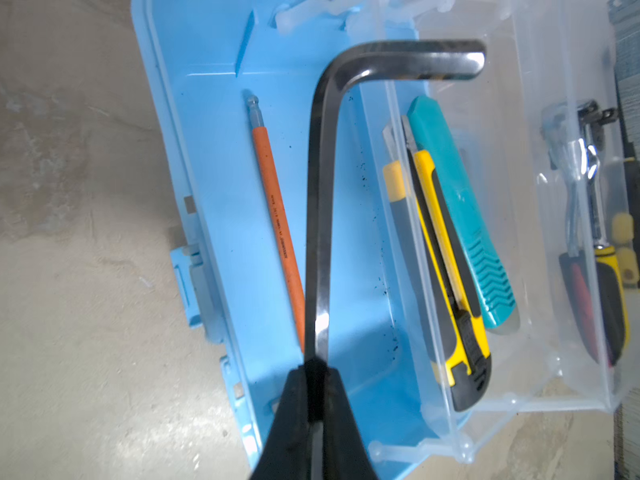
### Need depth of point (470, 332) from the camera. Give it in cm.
I'd estimate 16.1 centimetres.

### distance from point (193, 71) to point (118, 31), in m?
About 0.047 metres.

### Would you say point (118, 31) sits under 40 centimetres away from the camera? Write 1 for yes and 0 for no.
1

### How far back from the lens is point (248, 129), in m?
The camera is 0.191 metres from point (248, 129).

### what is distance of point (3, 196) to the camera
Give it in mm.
Around 139 millimetres.

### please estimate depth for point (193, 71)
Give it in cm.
It's about 17.1 centimetres away.

